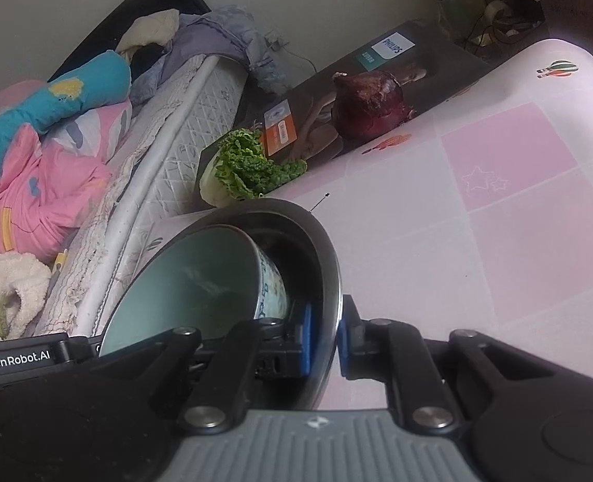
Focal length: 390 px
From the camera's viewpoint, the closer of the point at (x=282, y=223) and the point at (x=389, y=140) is the point at (x=282, y=223).
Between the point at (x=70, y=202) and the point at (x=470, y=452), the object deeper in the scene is the point at (x=70, y=202).
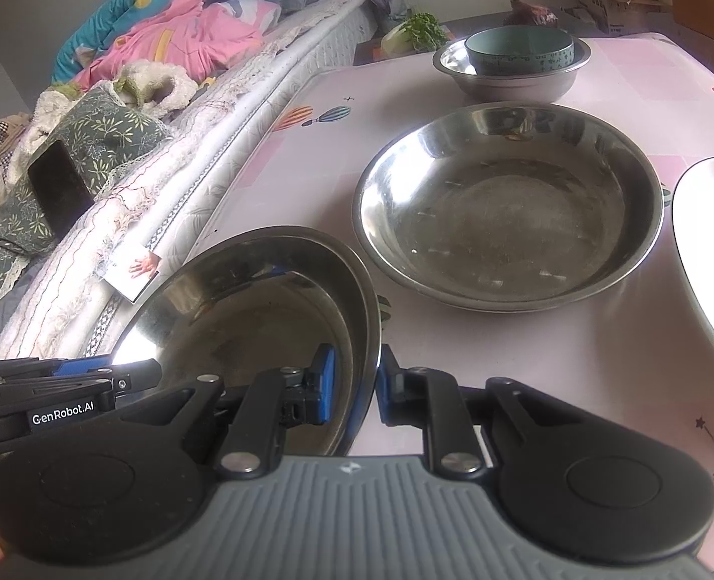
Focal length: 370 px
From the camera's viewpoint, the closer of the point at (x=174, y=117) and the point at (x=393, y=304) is the point at (x=393, y=304).
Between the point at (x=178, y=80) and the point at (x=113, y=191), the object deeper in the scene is the point at (x=178, y=80).
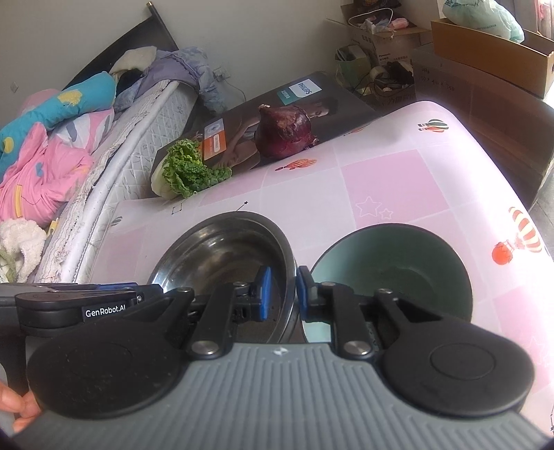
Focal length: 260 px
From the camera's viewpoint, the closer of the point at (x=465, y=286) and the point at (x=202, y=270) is the point at (x=465, y=286).
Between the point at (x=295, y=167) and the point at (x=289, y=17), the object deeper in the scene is the point at (x=289, y=17).
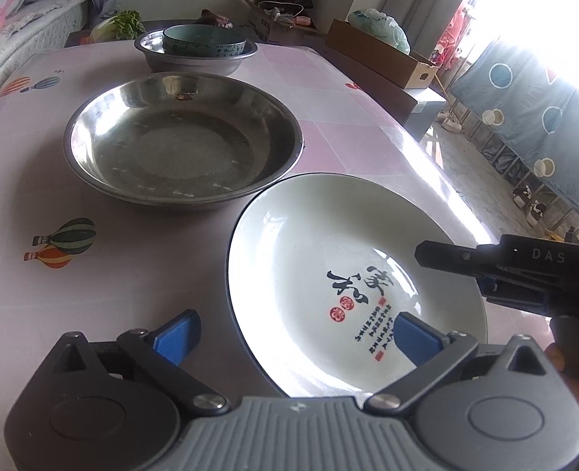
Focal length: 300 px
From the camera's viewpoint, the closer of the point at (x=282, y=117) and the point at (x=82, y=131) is the point at (x=82, y=131).
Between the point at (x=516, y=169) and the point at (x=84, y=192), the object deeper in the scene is the point at (x=516, y=169).
